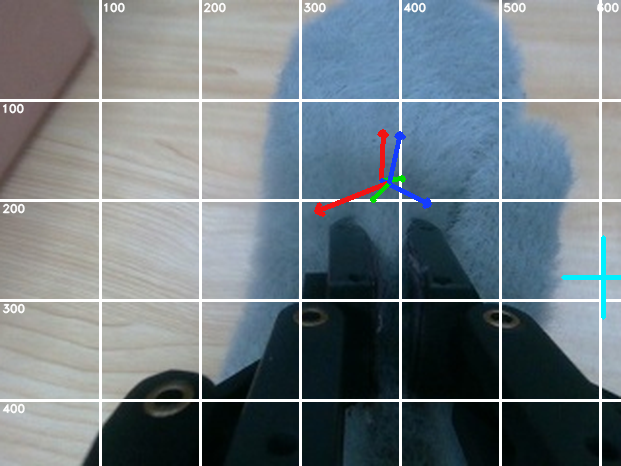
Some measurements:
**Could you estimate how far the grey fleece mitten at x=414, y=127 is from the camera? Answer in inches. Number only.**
4.1

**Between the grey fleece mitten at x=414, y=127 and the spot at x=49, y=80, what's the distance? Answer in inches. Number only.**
9.2

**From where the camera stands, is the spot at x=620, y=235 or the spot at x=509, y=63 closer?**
spot at x=509, y=63

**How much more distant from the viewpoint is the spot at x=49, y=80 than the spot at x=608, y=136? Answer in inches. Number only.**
2.1

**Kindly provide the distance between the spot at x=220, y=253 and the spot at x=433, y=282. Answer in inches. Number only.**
5.3

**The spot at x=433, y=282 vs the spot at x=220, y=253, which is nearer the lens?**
spot at x=433, y=282

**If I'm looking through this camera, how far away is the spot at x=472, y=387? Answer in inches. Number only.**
2.6

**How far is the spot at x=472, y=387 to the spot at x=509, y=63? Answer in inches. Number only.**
3.7

